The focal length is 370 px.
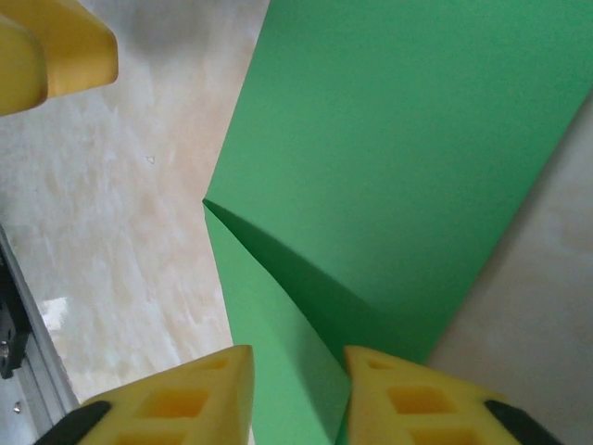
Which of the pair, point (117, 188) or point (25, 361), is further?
point (25, 361)

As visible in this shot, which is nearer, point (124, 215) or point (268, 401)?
point (268, 401)

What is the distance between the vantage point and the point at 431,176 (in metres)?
0.091

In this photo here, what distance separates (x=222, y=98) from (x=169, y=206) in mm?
55

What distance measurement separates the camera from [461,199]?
0.284 ft

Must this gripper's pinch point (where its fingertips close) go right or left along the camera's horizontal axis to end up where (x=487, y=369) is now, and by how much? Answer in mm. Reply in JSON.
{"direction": "right", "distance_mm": 44}

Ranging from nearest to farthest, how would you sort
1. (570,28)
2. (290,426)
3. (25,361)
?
1. (570,28)
2. (290,426)
3. (25,361)

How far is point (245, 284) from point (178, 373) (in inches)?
2.27

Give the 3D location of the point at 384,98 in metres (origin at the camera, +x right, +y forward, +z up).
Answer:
(0.024, 0.098, 0.034)

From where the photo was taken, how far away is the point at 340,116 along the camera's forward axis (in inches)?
4.21

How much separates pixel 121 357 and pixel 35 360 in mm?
150

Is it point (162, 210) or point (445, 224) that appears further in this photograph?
point (162, 210)

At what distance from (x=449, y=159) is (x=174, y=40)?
131 mm

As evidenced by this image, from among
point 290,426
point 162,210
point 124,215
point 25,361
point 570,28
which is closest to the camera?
point 570,28

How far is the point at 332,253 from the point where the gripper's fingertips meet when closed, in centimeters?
3.3

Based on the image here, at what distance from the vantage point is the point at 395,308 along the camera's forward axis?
0.096 meters

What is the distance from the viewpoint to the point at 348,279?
0.345ft

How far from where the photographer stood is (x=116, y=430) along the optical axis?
0.186ft

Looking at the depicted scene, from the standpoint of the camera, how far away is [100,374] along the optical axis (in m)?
0.214

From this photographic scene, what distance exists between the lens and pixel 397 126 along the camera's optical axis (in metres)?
0.096

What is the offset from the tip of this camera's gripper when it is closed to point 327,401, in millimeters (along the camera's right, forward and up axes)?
(8, 11, -15)

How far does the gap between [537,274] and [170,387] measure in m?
0.080

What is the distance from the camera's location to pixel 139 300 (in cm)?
18.3

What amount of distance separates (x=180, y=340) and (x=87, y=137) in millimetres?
137

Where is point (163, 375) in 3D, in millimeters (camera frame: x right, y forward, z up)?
(-27, 74, -31)

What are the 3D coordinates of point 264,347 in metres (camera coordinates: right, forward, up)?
(-0.011, 0.124, -0.041)

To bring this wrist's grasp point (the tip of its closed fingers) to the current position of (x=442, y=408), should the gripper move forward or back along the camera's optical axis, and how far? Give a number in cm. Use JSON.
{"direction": "back", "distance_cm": 2.5}
